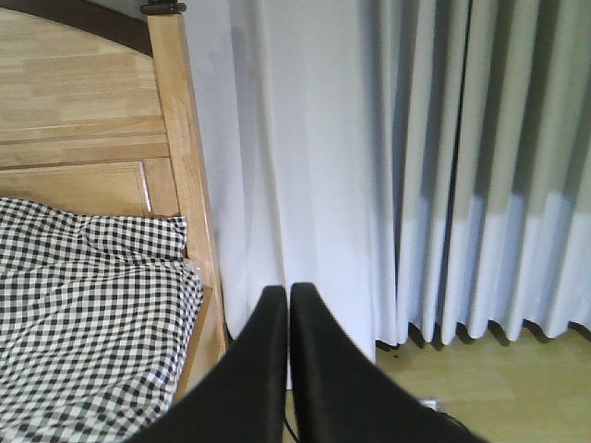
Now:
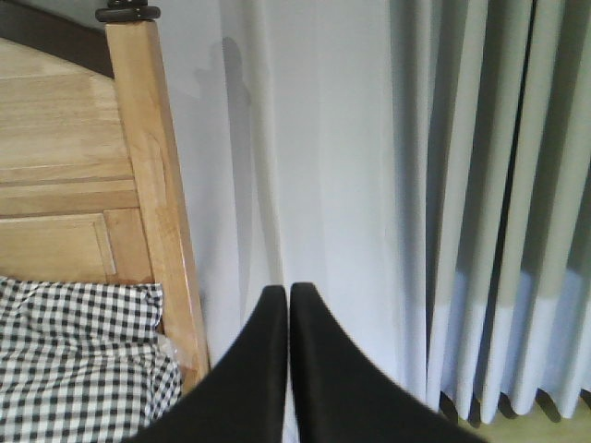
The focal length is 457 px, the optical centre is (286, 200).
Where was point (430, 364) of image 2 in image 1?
[399, 294]
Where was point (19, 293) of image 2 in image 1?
[77, 223]
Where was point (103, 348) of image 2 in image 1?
[144, 261]
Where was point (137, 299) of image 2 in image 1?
[167, 228]
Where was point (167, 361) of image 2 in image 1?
[191, 274]
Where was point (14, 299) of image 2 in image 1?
[74, 226]
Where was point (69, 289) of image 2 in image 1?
[116, 220]
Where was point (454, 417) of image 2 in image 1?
[421, 342]
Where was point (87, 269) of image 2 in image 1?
[129, 205]
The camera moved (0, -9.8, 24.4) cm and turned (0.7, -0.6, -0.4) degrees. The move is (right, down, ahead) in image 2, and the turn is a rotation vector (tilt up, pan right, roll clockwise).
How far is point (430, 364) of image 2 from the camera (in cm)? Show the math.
In image 1: (399, 294)
Lens distortion: small
Without the rotation = (399, 294) rotated by (-0.7, 0.6, 0.4) degrees = (404, 301)
Disparity in y = 301 − 364 = -63 px
Pixels from centre = 301 − 200 = 101 px
Depth = (focal length × move down − pixels from centre × move ahead) / disparity = (457 × (-9.8) − 101 × 24.4) / (-63) = (-4478.6 − 2464.4) / (-63) = -6943 / (-63) = 110.2 cm
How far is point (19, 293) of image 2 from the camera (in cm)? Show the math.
In image 1: (77, 223)
Lens distortion: small
Without the rotation = (77, 223) rotated by (-0.7, 0.6, 0.4) degrees = (82, 227)
Disparity in y = 227 − 293 = -66 px
Pixels from centre = 227 − 200 = 27 px
Depth = (focal length × move down − pixels from centre × move ahead) / disparity = (457 × (-9.8) − 27 × 24.4) / (-66) = (-4478.6 − 658.8) / (-66) = -5137.4 / (-66) = 77.8 cm
